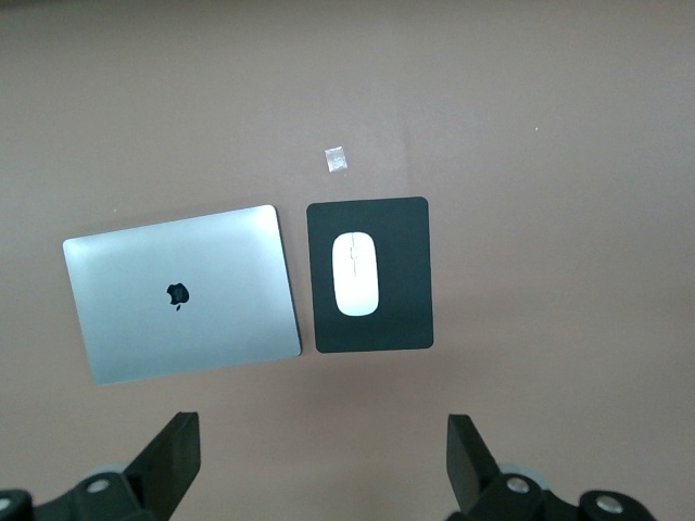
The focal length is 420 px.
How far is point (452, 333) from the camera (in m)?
0.584
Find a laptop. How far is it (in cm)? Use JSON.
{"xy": [187, 295], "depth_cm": 58.1}
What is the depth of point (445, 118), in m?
0.554
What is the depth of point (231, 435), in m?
0.614
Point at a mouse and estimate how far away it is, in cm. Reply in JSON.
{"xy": [355, 274], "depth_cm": 58.0}
